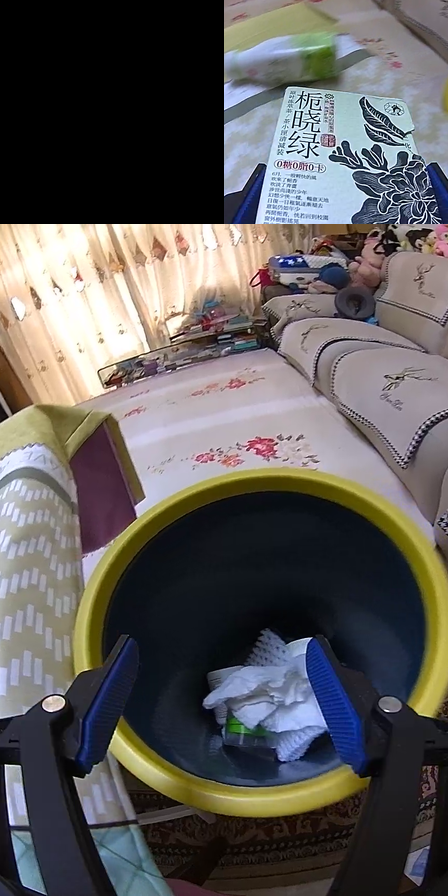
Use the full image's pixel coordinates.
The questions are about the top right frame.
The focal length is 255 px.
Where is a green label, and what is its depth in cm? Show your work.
Location: (317, 57)
Opposite edges: (313, 33), (316, 79)
Span in pixels = √((316 - 313)² + (79 - 33)²) = 46 px
Real span ≈ 5.7 cm
Distance from the camera = focal length × real span / span in pixels = 255 × 5.7 / 46 = 31.6 cm
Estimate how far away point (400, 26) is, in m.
1.45
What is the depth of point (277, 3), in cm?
173.0
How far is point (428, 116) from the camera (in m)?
0.28
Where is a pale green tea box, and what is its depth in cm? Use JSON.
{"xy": [342, 192], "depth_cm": 9.0}
